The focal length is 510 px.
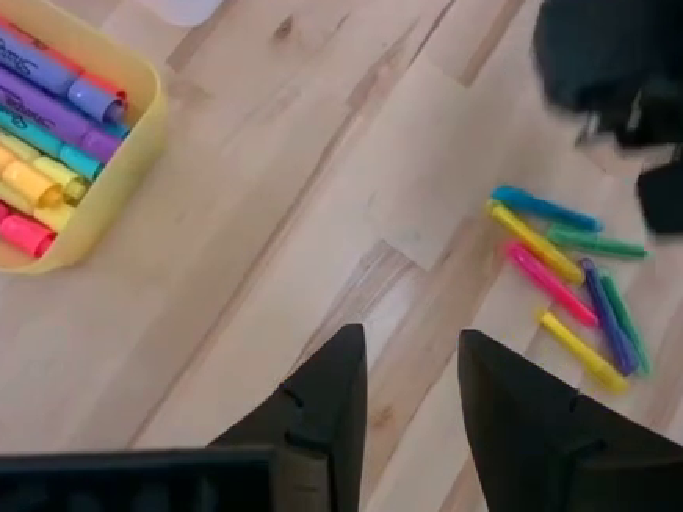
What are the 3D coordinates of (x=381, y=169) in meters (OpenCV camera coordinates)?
(0.028, -0.058, 0.344)

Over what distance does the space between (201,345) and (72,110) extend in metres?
0.15

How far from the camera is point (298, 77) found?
0.34 meters

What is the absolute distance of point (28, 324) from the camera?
30.4 cm

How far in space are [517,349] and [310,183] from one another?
180 millimetres

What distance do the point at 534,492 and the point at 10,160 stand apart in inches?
12.13

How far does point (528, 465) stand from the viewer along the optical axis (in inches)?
2.74

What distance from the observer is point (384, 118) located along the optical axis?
34.8cm

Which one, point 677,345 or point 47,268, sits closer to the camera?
point 47,268

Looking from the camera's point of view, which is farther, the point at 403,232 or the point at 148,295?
the point at 403,232

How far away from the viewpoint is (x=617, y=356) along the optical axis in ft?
1.13

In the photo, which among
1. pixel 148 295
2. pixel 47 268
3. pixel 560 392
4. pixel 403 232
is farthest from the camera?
pixel 403 232

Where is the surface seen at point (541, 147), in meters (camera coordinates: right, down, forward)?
(0.146, -0.079, 0.362)

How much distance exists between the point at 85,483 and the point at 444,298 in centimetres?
31.5

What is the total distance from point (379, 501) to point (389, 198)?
0.645 ft

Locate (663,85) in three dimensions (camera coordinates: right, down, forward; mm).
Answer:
(145, -77, 219)

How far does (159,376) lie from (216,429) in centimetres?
4.7

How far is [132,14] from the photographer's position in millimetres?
333

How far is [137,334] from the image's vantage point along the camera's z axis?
0.31 metres

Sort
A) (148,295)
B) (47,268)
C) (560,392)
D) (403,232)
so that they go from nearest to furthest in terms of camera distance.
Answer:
(560,392)
(47,268)
(148,295)
(403,232)

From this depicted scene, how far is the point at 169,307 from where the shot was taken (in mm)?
315

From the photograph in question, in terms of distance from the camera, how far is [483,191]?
13.84 inches

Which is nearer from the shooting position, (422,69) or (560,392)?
(560,392)
